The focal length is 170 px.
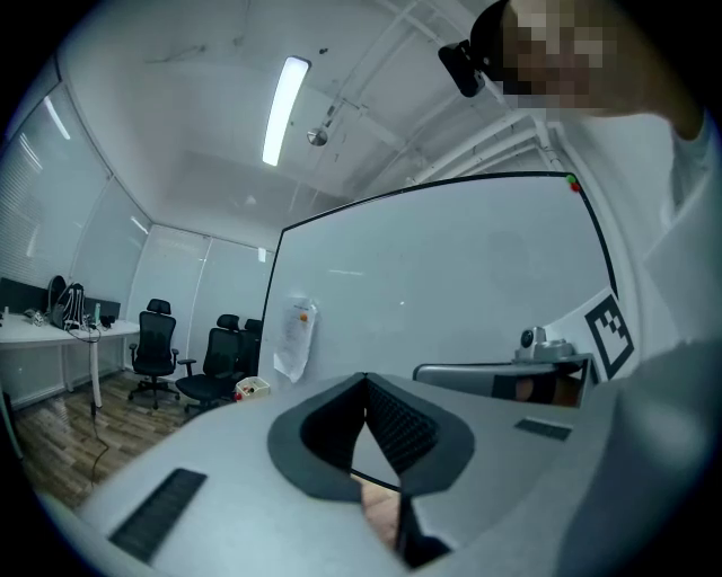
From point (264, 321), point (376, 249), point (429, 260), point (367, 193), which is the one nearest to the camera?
point (429, 260)

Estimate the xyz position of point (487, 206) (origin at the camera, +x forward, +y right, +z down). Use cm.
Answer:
(34.1, 30.9, -20.1)

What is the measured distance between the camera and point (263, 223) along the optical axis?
2459 mm

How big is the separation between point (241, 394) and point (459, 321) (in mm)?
779

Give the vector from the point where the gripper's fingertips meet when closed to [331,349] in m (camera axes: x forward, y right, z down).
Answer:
(0.364, -0.098, 0.126)

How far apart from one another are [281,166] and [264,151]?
1.100 metres

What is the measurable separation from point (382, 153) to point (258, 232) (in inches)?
85.91

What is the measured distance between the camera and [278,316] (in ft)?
2.081

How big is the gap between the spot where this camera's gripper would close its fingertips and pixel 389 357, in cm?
30.2

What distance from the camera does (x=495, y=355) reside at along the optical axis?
0.892ft

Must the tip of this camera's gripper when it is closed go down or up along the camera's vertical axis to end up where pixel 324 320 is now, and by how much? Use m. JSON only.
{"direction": "down", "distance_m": 0.047}

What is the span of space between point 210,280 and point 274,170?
1968mm

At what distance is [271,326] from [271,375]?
7.90 inches

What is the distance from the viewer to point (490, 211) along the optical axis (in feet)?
1.103

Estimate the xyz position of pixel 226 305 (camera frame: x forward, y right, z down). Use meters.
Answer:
(2.050, -1.933, 0.255)

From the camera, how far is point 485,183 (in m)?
0.352

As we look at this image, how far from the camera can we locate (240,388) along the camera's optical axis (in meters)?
0.547

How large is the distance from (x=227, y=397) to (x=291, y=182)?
3175 mm

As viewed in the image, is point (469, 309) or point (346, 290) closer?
point (469, 309)

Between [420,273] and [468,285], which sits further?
[420,273]

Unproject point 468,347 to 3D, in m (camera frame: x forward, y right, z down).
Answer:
(0.304, 0.216, 0.121)

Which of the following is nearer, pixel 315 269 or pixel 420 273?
pixel 420 273

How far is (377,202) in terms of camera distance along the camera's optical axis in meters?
0.517

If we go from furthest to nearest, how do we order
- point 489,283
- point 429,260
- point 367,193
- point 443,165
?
point 367,193 > point 443,165 > point 429,260 > point 489,283

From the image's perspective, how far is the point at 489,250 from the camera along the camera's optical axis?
0.323 metres

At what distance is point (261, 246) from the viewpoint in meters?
2.414

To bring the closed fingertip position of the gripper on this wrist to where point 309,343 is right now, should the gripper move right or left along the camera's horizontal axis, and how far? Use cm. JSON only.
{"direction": "left", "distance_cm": 17.2}
